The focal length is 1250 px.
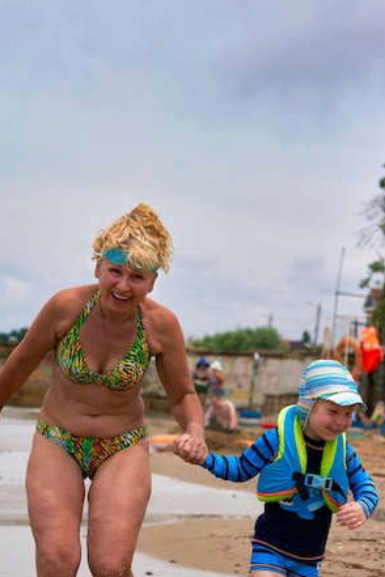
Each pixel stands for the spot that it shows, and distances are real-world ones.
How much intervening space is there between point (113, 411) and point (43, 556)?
650mm

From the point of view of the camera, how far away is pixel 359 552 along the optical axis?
8650 millimetres

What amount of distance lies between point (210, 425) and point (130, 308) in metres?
20.2

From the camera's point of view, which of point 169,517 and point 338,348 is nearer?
point 169,517

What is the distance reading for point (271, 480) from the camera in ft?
15.8

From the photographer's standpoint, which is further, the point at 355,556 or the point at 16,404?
the point at 16,404

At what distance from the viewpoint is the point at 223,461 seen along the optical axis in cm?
484

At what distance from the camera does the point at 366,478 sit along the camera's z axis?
16.3 feet

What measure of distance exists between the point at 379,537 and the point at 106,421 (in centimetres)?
495

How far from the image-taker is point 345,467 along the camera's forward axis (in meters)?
4.89

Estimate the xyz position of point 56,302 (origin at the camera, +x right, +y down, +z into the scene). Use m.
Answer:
(-0.55, 0.06, 5.08)

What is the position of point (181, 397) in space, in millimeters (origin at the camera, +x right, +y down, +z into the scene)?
(-48, 466, 5350)

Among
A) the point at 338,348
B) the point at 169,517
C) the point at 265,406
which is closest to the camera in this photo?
the point at 169,517

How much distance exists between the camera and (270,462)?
192 inches

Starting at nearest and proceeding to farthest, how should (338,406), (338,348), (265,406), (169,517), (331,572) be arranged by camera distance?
(338,406), (331,572), (169,517), (338,348), (265,406)

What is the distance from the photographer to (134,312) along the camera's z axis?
16.6 ft

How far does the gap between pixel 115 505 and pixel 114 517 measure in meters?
0.05

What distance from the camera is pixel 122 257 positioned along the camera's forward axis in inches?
193

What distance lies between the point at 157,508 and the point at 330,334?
2390cm

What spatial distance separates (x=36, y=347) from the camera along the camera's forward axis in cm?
508

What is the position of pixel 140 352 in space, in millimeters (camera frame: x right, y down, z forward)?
(-210, 261, 5079)

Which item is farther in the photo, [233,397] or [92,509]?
[233,397]

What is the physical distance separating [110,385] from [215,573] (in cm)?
326
